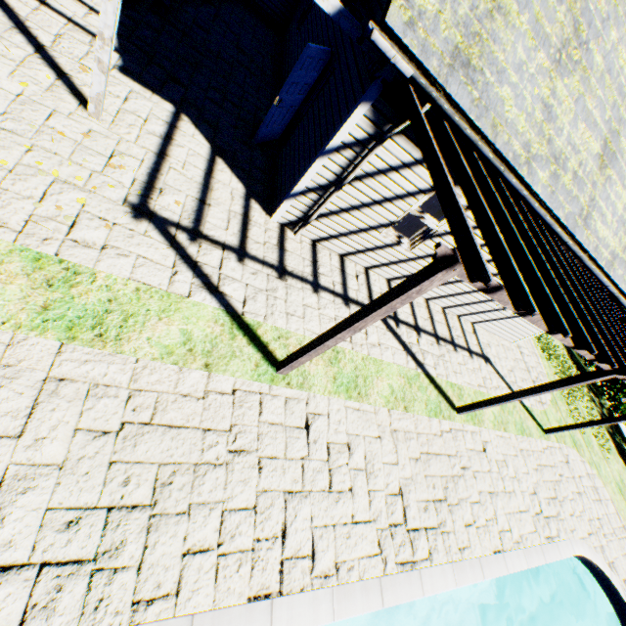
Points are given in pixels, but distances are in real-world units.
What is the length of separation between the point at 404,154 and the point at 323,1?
2.29 metres

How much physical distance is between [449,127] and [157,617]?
6925 millimetres

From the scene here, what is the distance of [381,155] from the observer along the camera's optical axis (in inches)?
205

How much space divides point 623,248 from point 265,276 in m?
9.04

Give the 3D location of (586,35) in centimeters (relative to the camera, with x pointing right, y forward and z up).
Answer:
(476, 545, 483)

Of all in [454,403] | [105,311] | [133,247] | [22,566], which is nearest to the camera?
[22,566]

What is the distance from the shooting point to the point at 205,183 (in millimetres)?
5637

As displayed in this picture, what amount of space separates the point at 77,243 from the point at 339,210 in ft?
14.1

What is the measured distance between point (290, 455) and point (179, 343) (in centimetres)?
209

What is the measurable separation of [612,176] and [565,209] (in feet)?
6.42

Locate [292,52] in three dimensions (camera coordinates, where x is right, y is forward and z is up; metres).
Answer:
(-0.59, 9.19, 7.65)

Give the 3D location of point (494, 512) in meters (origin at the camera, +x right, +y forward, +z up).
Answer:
(3.71, 6.40, -4.07)

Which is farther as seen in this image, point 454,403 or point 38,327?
point 454,403

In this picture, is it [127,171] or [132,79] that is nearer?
[127,171]

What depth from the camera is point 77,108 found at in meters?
4.71

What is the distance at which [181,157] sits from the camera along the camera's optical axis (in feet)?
18.2

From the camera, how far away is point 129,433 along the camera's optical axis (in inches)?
129

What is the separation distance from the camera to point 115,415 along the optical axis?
3.27 m

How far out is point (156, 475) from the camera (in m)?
3.25

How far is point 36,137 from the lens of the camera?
4109 mm

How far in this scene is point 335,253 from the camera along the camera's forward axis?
7.14m

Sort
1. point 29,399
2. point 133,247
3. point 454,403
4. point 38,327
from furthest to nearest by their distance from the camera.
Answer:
point 454,403, point 133,247, point 38,327, point 29,399

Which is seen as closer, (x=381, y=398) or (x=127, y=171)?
(x=127, y=171)
